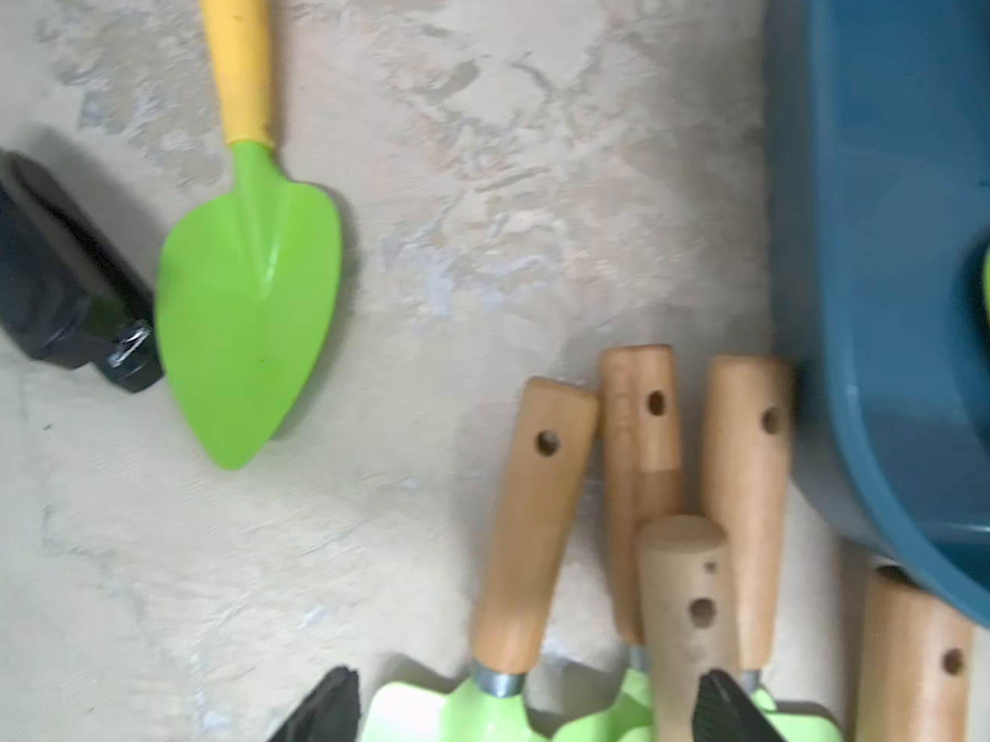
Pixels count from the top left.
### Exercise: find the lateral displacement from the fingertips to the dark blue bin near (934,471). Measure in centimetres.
12.4 cm to the right

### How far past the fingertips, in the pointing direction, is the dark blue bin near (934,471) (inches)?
~2.9 in

